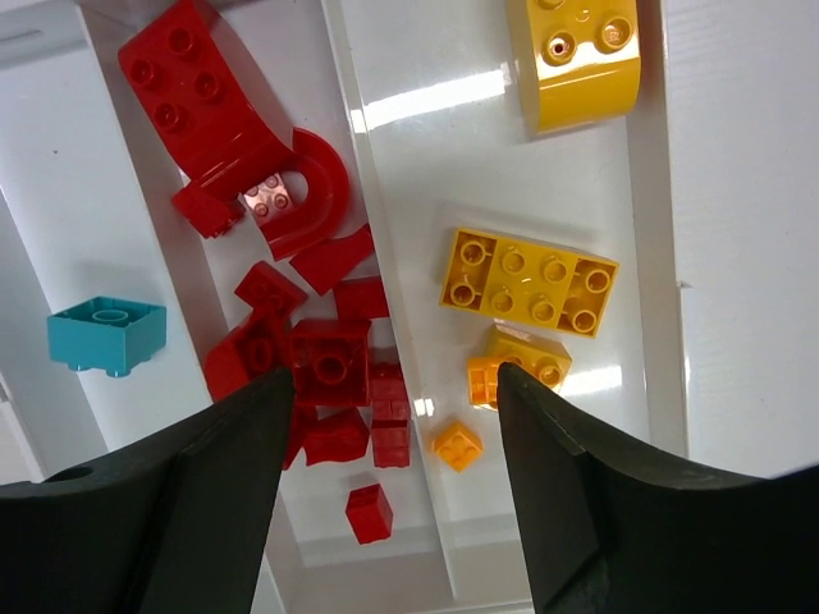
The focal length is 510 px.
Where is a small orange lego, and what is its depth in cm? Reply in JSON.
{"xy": [458, 447], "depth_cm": 22.7}
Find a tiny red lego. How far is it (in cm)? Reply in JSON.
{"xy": [367, 511], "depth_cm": 23.4}
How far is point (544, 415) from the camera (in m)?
0.101
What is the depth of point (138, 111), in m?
0.182
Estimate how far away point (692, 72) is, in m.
0.188
